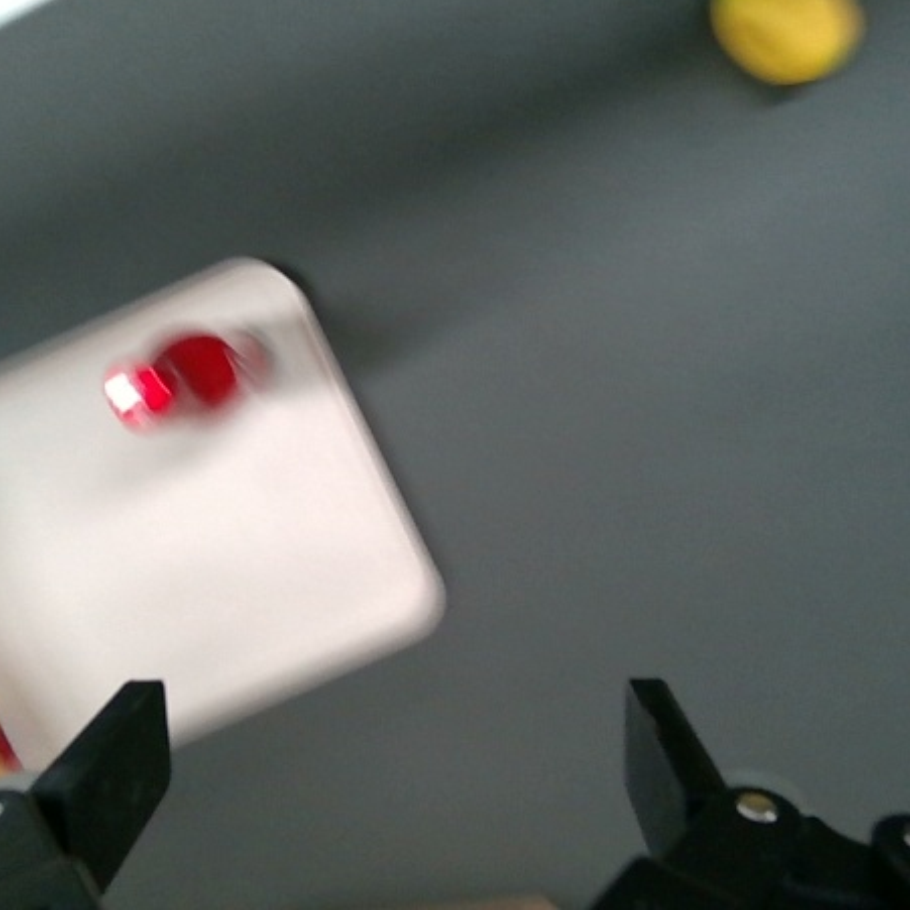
In which direction and by how much should the end effector translate sideways to align with the tray at <229, 549> (mm)? 134mm left.
